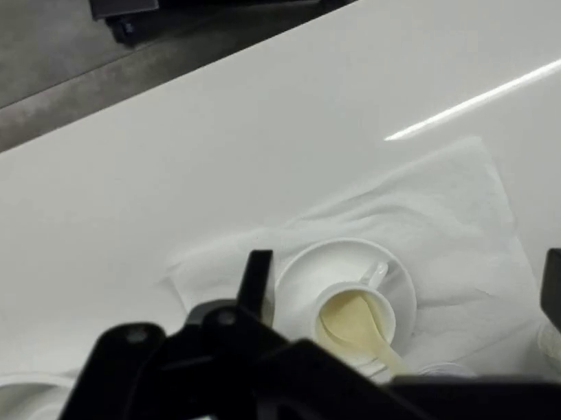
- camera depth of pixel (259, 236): 40.4 cm.
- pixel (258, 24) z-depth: 121.3 cm.
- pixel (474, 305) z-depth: 42.4 cm.
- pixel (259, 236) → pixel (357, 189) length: 8.8 cm.
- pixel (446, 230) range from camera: 41.3 cm.
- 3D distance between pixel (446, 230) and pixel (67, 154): 30.5 cm.
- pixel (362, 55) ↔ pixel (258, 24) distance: 88.6 cm.
